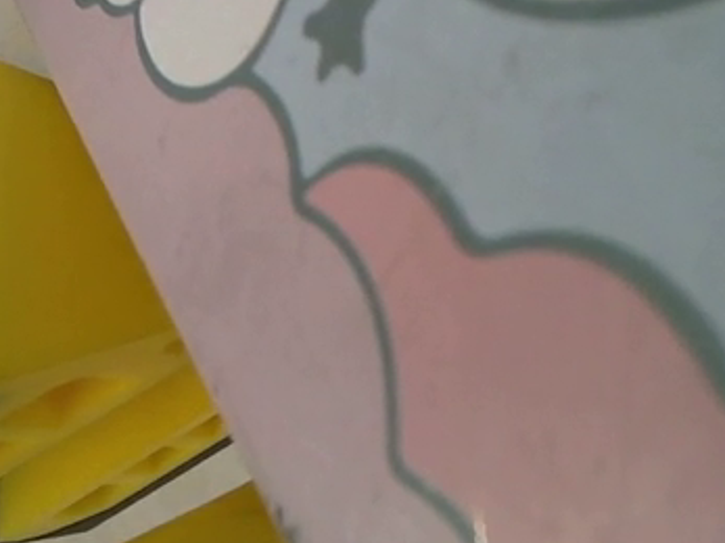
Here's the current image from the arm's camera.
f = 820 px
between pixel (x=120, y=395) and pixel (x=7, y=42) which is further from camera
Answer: pixel (x=7, y=42)
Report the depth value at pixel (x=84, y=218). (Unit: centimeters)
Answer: 7.4
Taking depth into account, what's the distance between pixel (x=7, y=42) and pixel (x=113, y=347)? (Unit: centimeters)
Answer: 31.1
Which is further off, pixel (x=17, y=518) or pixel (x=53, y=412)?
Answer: pixel (x=17, y=518)
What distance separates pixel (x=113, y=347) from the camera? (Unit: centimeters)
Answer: 7.3
